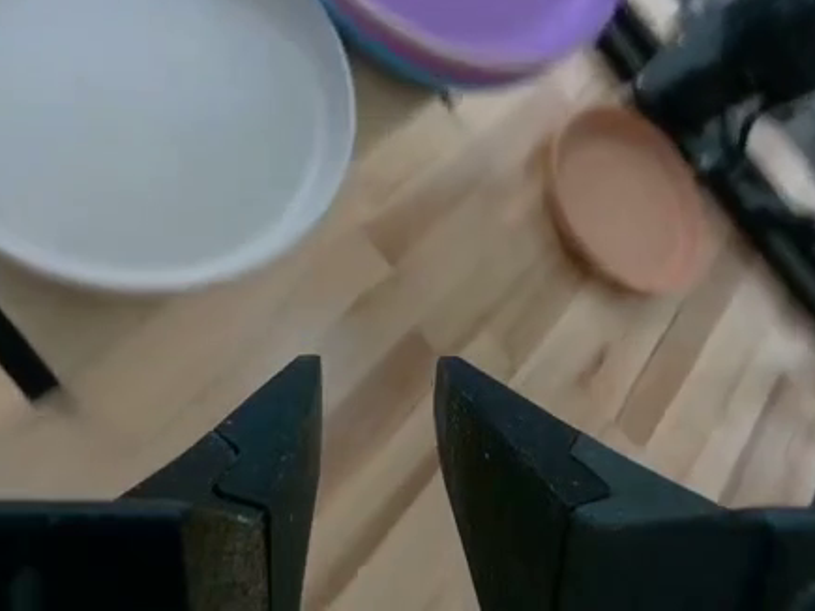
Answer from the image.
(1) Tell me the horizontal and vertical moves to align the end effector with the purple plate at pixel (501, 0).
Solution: 0.081 m to the right / 0.086 m up
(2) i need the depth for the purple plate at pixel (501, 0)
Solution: ~0.328 m
